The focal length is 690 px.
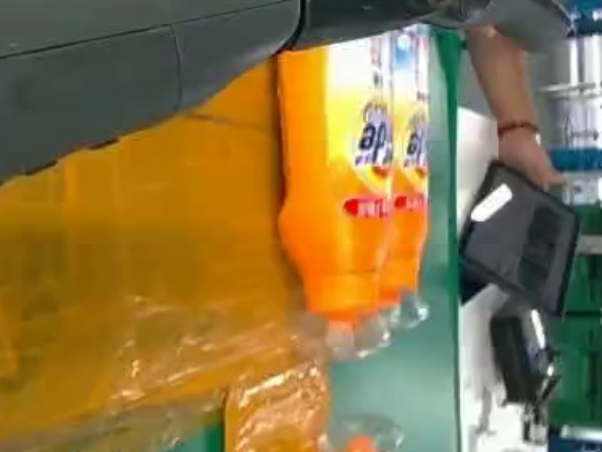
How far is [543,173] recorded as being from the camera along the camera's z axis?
916 mm

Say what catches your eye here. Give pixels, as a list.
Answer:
- yellow sheet (100, 339)

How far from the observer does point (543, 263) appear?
848 millimetres

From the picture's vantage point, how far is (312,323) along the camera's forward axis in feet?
1.724

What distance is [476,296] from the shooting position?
0.905m

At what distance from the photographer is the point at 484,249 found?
32.81 inches
